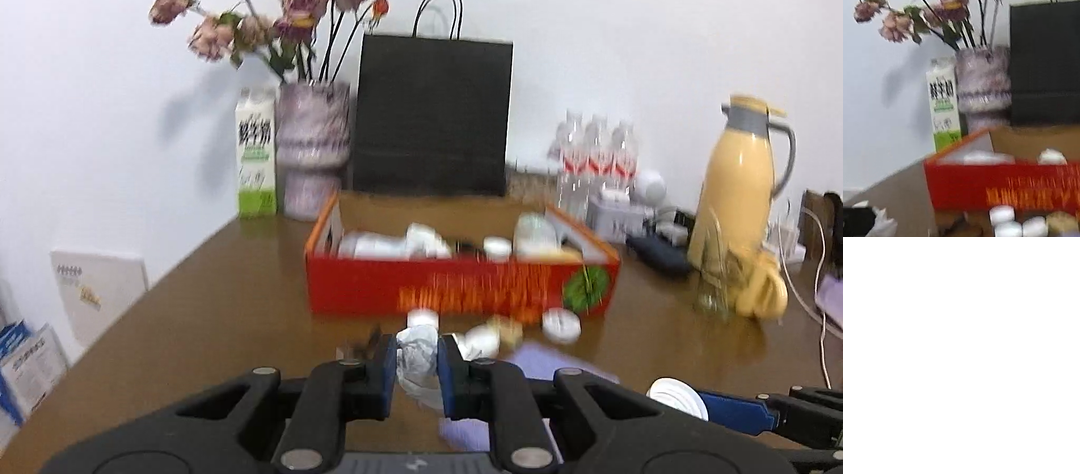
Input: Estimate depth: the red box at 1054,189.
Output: 37.1 centimeters
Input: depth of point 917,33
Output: 75.5 centimeters
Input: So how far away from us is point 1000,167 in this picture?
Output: 39.6 centimeters
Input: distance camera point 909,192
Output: 56.4 centimeters
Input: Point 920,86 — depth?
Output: 97.9 centimeters
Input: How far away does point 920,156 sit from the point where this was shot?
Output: 102.1 centimeters
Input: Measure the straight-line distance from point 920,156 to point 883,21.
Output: 45.1 centimeters
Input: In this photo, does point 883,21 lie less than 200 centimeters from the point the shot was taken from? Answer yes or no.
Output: yes
